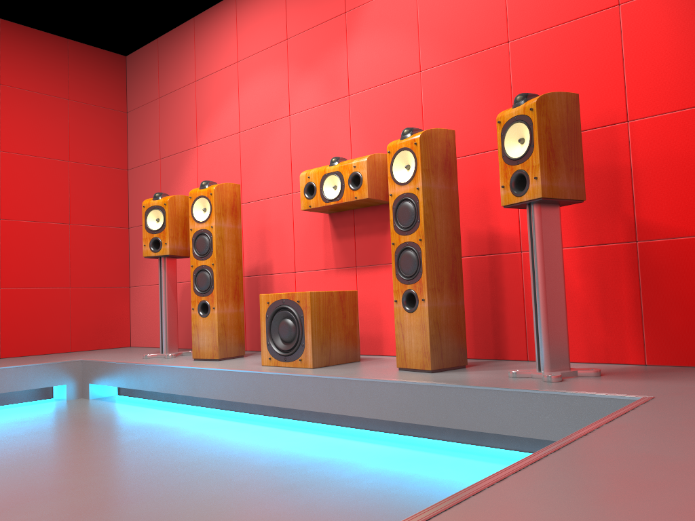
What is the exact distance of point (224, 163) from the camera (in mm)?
4256

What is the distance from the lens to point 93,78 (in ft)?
16.3

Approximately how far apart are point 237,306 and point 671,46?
8.28ft

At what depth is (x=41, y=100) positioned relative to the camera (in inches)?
182

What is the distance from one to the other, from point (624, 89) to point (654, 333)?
1011 mm

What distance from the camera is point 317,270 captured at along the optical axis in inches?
143

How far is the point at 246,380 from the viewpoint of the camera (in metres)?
2.83

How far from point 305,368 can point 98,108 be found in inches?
132

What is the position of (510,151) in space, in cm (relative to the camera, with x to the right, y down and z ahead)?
(61, -41, 226)

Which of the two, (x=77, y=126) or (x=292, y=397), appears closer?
(x=292, y=397)

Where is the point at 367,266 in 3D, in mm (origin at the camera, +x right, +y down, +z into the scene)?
(112, 36, 3381)

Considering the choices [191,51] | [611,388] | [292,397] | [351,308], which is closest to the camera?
[611,388]

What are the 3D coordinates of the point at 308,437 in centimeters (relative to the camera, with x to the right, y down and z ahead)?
(-16, 73, 250)

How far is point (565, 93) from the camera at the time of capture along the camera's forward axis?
2221 millimetres

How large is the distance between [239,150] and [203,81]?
0.72m

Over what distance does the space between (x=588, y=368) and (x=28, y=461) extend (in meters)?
2.20

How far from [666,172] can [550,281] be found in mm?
700

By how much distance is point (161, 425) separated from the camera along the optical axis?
2.89 meters

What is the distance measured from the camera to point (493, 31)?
290cm

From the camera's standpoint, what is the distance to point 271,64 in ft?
13.0

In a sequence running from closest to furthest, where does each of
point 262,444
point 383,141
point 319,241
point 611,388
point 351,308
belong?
1. point 611,388
2. point 262,444
3. point 351,308
4. point 383,141
5. point 319,241

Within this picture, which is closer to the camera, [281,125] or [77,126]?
[281,125]

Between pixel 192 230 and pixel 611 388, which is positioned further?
pixel 192 230
